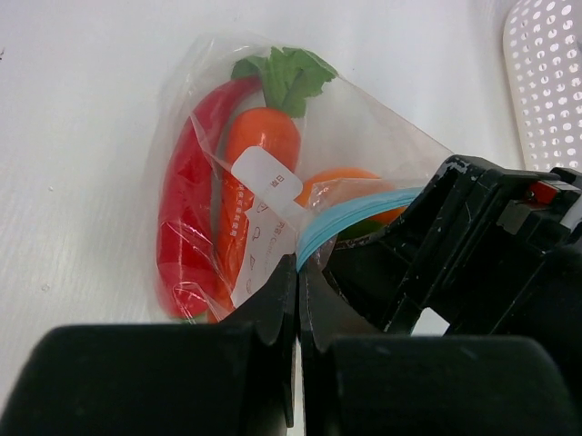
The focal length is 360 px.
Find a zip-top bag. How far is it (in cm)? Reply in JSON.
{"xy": [274, 182], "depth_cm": 18.8}
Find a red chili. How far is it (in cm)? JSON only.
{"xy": [186, 201], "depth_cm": 20.3}
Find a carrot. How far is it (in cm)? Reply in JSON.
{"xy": [267, 129], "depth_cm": 20.6}
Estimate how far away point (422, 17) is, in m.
0.301
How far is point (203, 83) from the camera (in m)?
0.216
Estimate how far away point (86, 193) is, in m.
0.187
